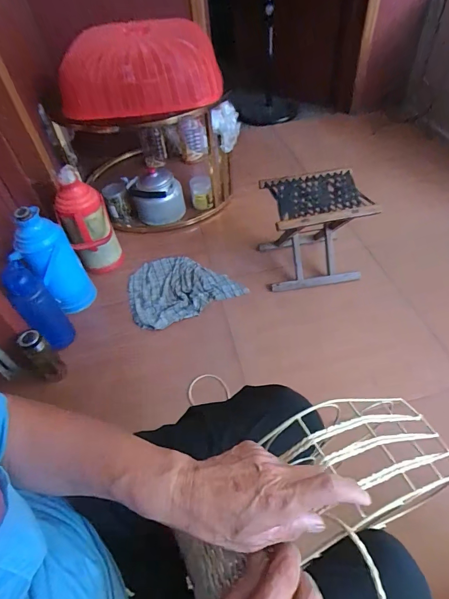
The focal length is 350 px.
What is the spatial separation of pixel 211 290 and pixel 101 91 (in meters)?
0.771

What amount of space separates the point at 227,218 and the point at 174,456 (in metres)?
1.185

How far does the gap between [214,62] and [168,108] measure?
0.668 feet

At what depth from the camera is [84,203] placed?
3.638 ft

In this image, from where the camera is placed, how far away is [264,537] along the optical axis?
0.301 m

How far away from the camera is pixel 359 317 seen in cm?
108.9

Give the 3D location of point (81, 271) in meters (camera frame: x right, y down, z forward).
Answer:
(-0.464, -0.091, 1.124)

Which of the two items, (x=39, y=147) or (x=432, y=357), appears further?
(x=39, y=147)

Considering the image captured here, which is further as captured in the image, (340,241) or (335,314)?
(340,241)

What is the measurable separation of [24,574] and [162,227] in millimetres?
1232

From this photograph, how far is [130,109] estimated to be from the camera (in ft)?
3.937

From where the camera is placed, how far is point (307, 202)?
1068 mm

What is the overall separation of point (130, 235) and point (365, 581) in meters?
1.320

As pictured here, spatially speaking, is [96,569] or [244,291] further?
[244,291]

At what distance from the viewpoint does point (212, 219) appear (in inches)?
57.09

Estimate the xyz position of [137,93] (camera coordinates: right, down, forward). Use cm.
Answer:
(-28.6, -67.4, 113.5)

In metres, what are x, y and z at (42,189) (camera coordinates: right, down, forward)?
(-0.629, -0.380, 1.200)

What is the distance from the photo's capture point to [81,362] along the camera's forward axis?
1.052m

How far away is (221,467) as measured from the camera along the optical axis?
32.3 cm

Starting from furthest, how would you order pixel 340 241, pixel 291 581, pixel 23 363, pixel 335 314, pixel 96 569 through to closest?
pixel 340 241 → pixel 335 314 → pixel 23 363 → pixel 96 569 → pixel 291 581

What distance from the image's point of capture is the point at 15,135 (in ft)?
3.558

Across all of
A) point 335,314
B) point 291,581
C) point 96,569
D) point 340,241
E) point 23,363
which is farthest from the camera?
point 340,241

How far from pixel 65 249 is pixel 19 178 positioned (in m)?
0.341
